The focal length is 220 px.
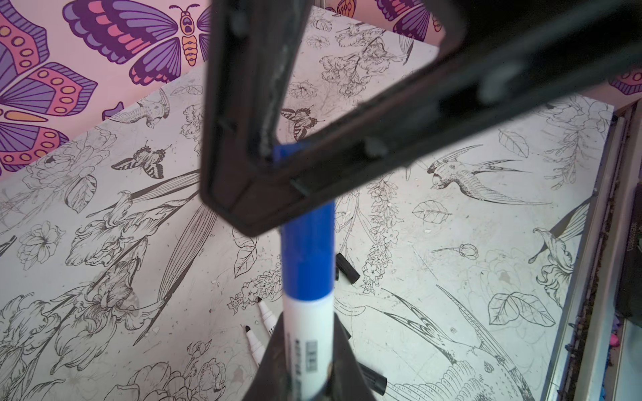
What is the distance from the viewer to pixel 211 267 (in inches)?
10.96

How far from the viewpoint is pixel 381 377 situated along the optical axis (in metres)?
0.210

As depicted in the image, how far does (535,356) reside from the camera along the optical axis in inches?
8.71

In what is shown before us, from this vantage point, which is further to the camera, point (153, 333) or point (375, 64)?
point (375, 64)

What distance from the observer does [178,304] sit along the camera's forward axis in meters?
0.259

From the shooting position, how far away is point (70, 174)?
364mm

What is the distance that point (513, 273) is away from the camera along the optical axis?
0.853 feet

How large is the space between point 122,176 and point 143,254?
14.5 centimetres

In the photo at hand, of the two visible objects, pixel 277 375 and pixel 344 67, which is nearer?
pixel 277 375

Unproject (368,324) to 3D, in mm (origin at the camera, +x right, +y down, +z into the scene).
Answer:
(64, 129, 241)

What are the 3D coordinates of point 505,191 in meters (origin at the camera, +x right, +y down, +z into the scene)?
(0.275, -0.006, 0.314)

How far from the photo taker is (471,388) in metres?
0.211

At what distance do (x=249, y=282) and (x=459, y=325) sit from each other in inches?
9.17

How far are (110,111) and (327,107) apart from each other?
42.3 cm

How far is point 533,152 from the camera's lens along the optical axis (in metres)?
0.345

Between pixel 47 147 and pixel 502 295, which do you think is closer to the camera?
pixel 502 295

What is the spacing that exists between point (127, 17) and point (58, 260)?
1.268ft

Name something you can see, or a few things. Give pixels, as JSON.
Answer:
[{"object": "blue cap", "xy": [308, 253]}]
